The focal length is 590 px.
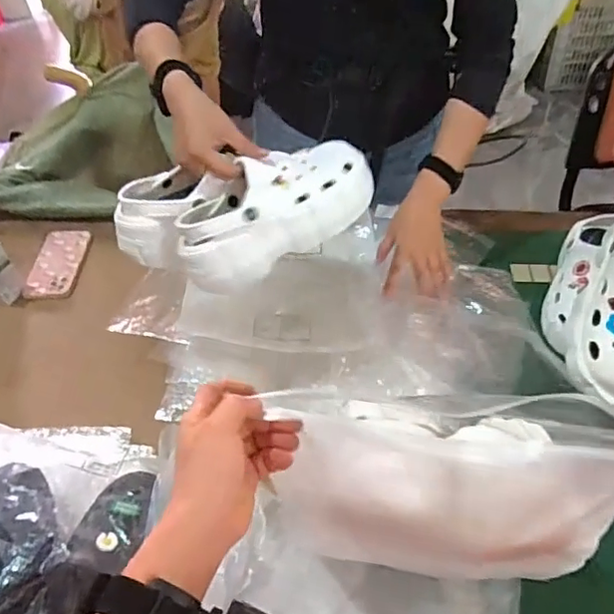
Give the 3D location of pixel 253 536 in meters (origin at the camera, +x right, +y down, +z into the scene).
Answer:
(-0.058, 0.251, 0.642)

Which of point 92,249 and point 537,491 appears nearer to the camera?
point 537,491

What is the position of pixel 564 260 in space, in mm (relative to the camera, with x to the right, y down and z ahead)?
(391, -70, 893)

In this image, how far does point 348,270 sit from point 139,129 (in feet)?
2.25

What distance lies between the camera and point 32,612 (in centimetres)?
55.1

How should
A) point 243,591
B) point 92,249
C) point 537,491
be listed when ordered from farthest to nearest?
1. point 92,249
2. point 243,591
3. point 537,491

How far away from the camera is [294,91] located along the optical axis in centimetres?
91.6

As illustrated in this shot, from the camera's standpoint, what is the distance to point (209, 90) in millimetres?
2205

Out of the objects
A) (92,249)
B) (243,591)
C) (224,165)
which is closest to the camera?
(243,591)

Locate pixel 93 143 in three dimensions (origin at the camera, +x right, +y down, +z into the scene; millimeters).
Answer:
(-461, -354, 1271)

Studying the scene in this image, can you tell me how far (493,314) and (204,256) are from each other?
462 millimetres

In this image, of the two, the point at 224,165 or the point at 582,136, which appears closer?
the point at 224,165

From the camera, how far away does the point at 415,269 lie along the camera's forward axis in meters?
0.88

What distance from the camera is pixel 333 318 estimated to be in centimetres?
84.0

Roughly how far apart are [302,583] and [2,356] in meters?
0.57

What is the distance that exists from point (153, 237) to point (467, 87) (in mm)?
524

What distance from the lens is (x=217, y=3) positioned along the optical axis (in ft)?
6.62

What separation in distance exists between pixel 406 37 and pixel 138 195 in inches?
18.55

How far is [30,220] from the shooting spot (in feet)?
3.55

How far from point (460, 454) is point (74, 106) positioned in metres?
1.13

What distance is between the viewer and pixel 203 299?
0.88 meters

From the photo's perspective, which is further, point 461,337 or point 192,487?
point 461,337

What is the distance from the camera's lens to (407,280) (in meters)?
0.88
